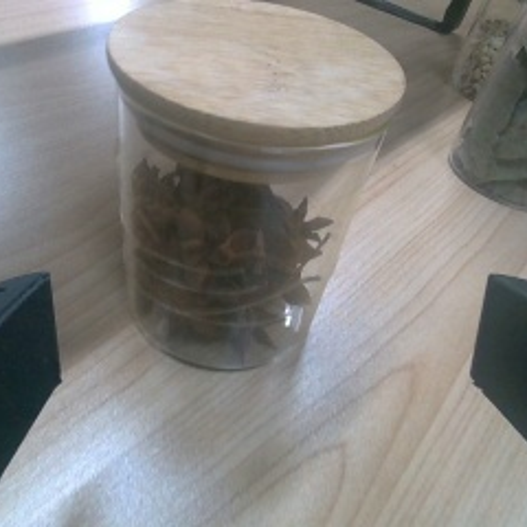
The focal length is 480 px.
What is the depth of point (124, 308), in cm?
16.1
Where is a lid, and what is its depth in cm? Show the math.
Position in the image: (251, 71)
Endpoints: (111, 60), (402, 87)
Size in the image = √((402 − 111)² + (87 − 60)²) = 292 px
True size ≈ 6.2 cm
Depth = focal length × true size ÷ size in the image = 480 × 6.2 ÷ 292 = 10.2 cm
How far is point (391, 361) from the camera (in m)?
0.16
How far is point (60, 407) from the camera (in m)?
0.13
